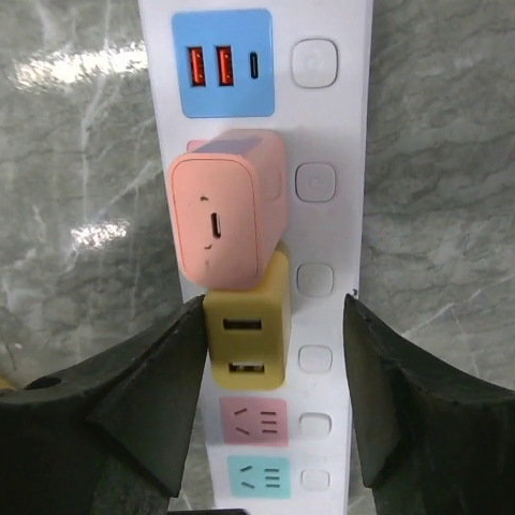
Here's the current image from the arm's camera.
Prompt: In OpenGL-style texture coordinates with v = 0 at the bottom of the image, which has the greater v, the yellow plug at x=249, y=322 or the socket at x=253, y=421?
Response: the yellow plug

Prompt: Would the pink plug at x=224, y=185 need a longer hook than the socket to pull it in to the camera?
Response: no

